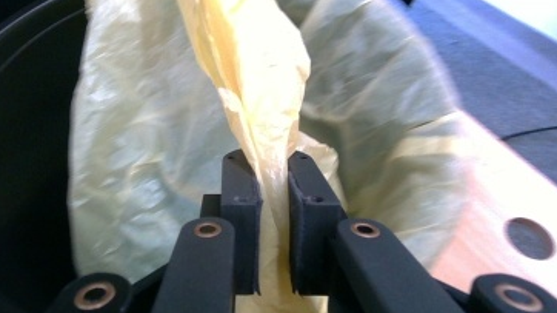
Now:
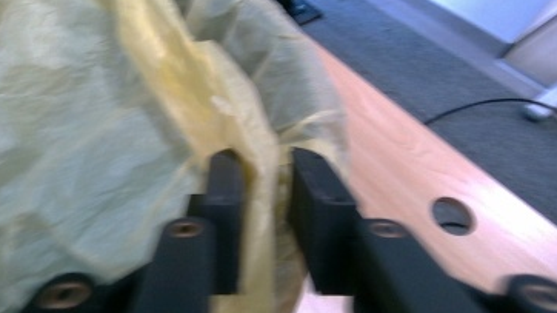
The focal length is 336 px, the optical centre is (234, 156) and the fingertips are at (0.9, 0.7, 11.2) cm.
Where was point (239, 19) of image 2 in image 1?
[365, 20]
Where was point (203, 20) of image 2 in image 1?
[328, 18]
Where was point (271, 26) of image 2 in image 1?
[394, 27]
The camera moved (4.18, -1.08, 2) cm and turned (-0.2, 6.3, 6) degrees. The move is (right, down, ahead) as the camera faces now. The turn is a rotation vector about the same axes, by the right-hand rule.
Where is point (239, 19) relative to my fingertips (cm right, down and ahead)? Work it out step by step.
Match in image 1: (365, 20)
Lens distortion: small
Corrected for the turn = (365, 20) rotated by (0.2, -6.3, -6) degrees = (310, 13)
Parallax in x = 310 - 239 = 71 px
Pixels from centre = 310 - 234 = 76 px
Depth = (focal length · move right - pixels from centre · move ahead) / parallax = (336 · 4.18 - 76 · 2) / 71 = (1404.48 - 152) / 71 = 1252.48 / 71 = 17.6 cm
Right of the camera = (x - centre x) · depth / focal length = (239 - 234) · 17.6 / 336 = 0.3 cm
Down from the camera = (y - centre y) · depth / focal length = (19 - 156) · 17.6 / 336 = -7.2 cm
From the fingertips = (right, down, depth) - fingertips = (0.3, -7.2, 17.6) - (0.9, 0.7, 11.2) = (-0.6, -7.9, 6.4) cm
Between the fingers? no
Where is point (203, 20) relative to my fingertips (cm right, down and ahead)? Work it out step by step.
Match in image 1: (328, 18)
Lens distortion: small
Corrected for the turn = (328, 18) rotated by (0.2, -6.3, -6) degrees = (275, 13)
Parallax in x = 275 - 203 = 72 px
Pixels from centre = 275 - 234 = 41 px
Depth = (focal length · move right - pixels from centre · move ahead) / parallax = (336 · 4.18 - 41 · 2) / 72 = (1404.48 - 82) / 72 = 1322.48 / 72 = 18.4 cm
Right of the camera = (x - centre x) · depth / focal length = (203 - 234) · 18.4 / 336 = -1.7 cm
Down from the camera = (y - centre y) · depth / focal length = (20 - 156) · 18.4 / 336 = -7.4 cm
From the fingertips = (right, down, depth) - fingertips = (-1.7, -7.4, 18.4) - (0.9, 0.7, 11.2) = (-2.6, -8.1, 7.2) cm
Between the fingers? no
